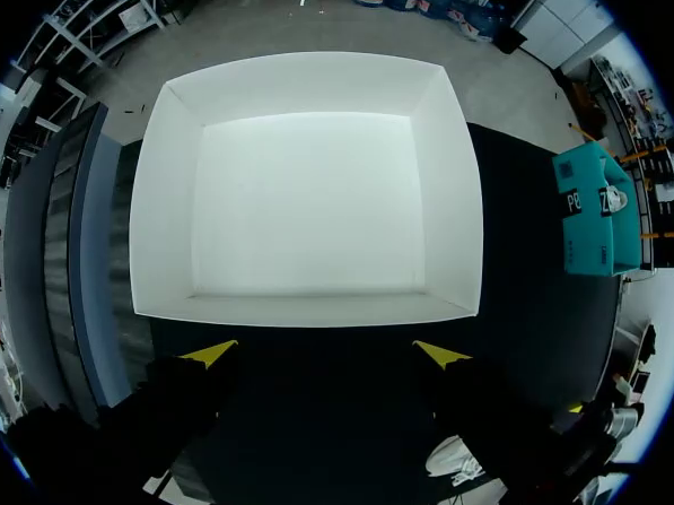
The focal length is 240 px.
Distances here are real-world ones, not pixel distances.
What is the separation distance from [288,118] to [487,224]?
385 millimetres

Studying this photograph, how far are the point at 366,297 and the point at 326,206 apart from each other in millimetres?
144

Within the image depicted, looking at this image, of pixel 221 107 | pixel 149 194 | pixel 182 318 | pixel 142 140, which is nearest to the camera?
pixel 182 318

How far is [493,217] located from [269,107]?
1.408ft

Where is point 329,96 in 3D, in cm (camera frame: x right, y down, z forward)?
(-0.9, -23.6, 30.6)

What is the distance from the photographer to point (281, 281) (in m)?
0.341

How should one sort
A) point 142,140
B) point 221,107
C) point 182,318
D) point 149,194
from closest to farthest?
point 182,318 < point 149,194 < point 221,107 < point 142,140

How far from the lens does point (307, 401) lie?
13.40 inches

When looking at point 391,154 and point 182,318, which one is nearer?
point 182,318

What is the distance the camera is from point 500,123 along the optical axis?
36.9 cm

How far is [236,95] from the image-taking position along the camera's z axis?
0.275 metres

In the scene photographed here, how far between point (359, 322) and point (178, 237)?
0.920 ft

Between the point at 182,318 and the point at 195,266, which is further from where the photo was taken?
the point at 195,266

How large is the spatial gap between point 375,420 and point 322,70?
0.556 m

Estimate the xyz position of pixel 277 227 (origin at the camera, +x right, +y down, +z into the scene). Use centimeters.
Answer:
(-8.7, -3.7, 34.1)

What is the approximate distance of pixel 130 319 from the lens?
0.324 metres

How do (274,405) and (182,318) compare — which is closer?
(182,318)

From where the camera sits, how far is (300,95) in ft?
0.981

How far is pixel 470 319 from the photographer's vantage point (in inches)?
14.08

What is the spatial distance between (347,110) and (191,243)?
33.4cm

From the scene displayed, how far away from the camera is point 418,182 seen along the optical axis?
35.3 centimetres

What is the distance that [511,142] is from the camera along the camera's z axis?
371mm

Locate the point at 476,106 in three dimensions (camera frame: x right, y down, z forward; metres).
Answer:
(0.295, -0.303, 0.365)
